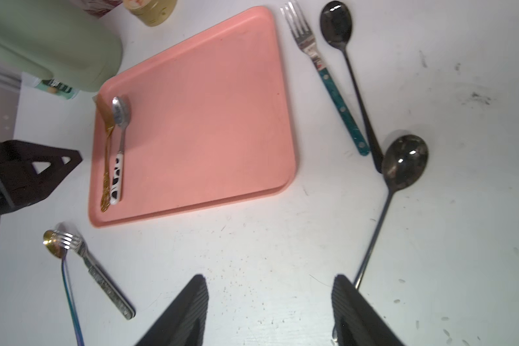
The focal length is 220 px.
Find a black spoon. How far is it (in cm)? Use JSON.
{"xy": [336, 22], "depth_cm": 27.7}
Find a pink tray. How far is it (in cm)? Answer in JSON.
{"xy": [210, 153], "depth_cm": 32.7}
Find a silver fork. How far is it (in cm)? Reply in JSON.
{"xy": [292, 14], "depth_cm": 32.0}
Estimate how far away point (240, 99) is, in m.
0.325
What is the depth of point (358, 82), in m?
0.270
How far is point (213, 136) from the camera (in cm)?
33.0
